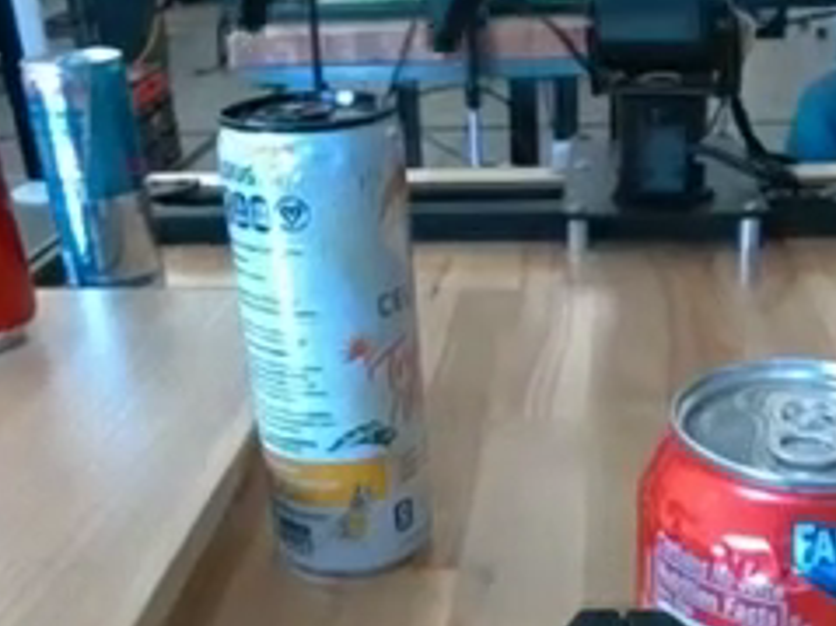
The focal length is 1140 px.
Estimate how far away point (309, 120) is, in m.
0.33
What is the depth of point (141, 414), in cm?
41.8
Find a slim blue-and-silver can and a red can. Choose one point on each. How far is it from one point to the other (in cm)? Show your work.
Slim blue-and-silver can: pixel (78, 85), depth ≈ 58.7 cm
Red can: pixel (802, 480), depth ≈ 20.5 cm
Offset in the image plane ≈ 34.7 cm
Depth offset = 58.7 - 20.5 = 38.2 cm
Distance = √(offset in the image plane² + depth offset²) = √(34.7² + 38.2²) = 51.6 cm
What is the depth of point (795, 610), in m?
0.21
